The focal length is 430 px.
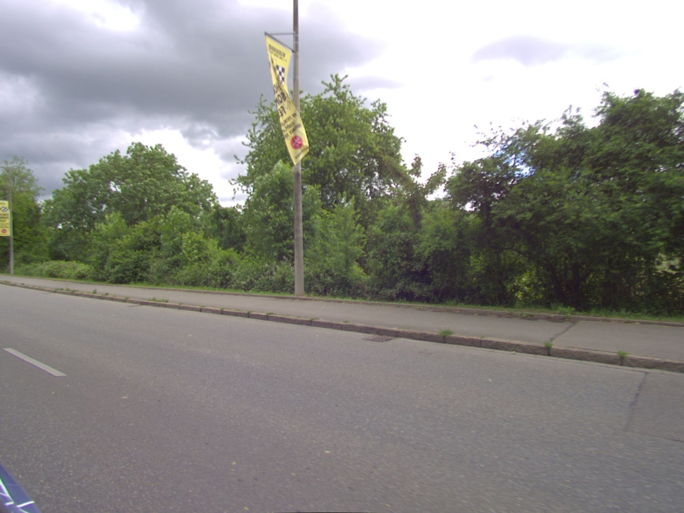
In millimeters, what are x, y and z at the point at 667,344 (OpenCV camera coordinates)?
(4601, 1209, 6181)

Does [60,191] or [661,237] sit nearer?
[661,237]

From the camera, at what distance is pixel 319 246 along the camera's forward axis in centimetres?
1640

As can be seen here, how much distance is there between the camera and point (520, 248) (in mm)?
10859

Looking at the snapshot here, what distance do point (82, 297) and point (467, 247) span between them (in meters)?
16.6

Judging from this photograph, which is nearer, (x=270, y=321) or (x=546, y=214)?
(x=546, y=214)

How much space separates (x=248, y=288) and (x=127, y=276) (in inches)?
427

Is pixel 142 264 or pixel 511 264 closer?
pixel 511 264

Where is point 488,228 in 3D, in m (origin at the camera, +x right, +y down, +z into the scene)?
(3.61, -0.66, 10.66)

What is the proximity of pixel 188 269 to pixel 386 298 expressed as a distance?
9.87 metres

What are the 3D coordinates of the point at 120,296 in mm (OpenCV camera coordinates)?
(-9089, 1589, 17201)

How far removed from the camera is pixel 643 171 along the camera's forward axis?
8.56m

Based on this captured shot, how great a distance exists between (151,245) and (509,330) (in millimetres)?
22923

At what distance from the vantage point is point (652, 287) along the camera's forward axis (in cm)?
919

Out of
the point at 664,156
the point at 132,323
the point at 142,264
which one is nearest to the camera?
the point at 664,156

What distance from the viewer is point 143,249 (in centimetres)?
2521

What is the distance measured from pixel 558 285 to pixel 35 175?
6658cm

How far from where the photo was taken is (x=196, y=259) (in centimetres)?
2260

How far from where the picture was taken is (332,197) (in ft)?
86.6

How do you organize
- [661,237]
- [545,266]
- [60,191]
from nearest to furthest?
[661,237], [545,266], [60,191]

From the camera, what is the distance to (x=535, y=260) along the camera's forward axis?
32.2 ft

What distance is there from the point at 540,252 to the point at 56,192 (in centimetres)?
5784

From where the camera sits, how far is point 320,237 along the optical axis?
16.0m
